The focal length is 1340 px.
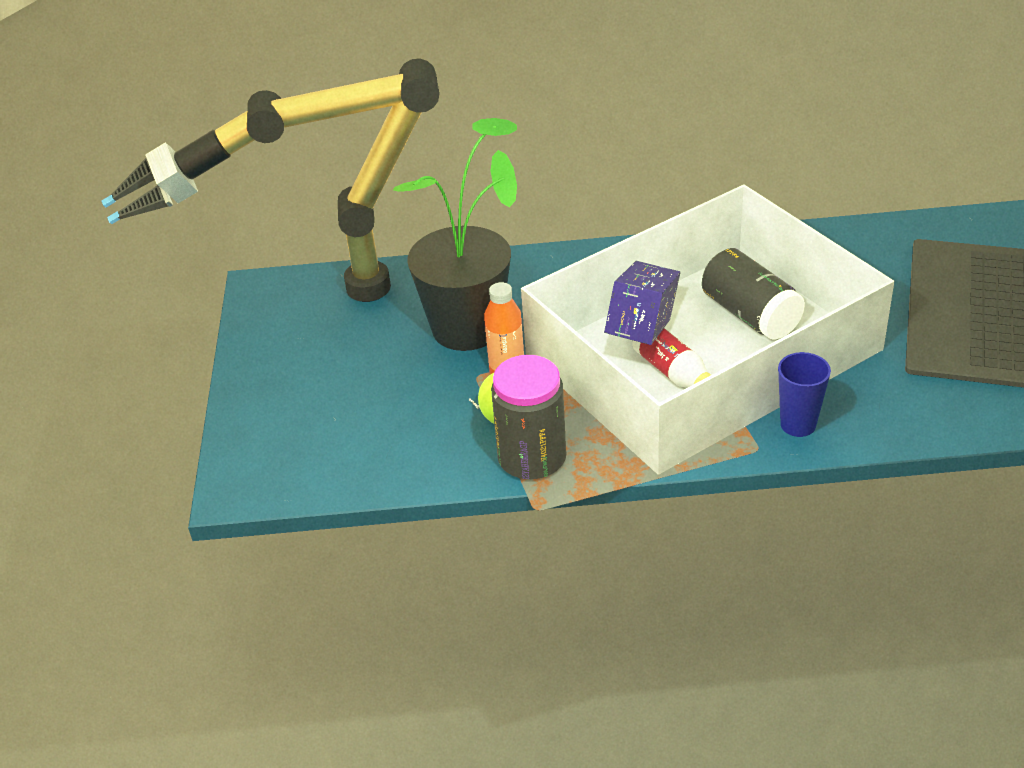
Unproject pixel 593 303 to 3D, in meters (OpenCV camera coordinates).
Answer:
(0.117, -0.116, 1.926)

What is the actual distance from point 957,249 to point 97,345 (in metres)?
1.970

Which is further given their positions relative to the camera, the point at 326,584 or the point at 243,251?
the point at 243,251

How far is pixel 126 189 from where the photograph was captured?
189.8 cm

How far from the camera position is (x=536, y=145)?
11.943 feet

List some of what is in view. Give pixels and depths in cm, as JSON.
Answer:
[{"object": "cup", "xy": [801, 391], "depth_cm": 168.8}, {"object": "bottle", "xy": [673, 359], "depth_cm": 180.9}]

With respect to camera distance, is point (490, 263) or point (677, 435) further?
point (490, 263)

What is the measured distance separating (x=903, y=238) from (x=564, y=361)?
2.025ft

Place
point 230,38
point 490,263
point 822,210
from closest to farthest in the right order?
point 490,263 → point 822,210 → point 230,38

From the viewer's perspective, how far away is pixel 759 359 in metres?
1.706

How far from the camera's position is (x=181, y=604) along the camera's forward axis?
8.250 ft

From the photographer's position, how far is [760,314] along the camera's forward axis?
1857 mm

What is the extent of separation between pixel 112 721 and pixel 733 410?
127.2 centimetres

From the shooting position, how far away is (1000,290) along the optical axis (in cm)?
193.0

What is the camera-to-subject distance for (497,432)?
5.567 ft

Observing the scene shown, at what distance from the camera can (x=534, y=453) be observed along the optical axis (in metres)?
1.685

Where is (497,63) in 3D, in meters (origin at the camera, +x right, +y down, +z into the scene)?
(-0.043, -0.955, 3.995)

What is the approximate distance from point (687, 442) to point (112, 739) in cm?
120.8
